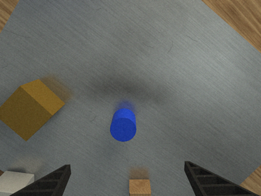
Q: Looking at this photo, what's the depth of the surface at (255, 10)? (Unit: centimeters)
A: Estimated at 24.7cm.
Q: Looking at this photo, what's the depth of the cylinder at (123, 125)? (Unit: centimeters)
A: Estimated at 24.6cm.
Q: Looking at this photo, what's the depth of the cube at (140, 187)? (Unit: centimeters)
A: Estimated at 28.6cm.
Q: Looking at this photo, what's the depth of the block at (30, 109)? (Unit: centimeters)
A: Estimated at 22.9cm.
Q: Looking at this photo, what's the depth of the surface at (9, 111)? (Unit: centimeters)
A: Estimated at 23.0cm.
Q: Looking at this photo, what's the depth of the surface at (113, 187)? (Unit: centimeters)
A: Estimated at 30.9cm.
